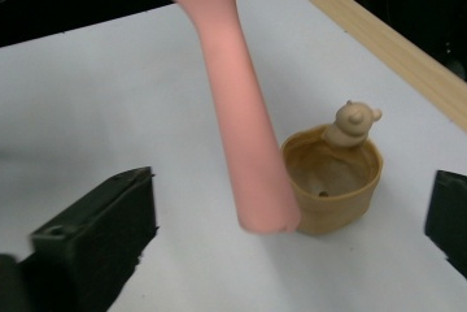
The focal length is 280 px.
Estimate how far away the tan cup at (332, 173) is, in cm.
24.1
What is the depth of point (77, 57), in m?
0.397
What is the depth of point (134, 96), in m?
0.355
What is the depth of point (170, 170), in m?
0.295
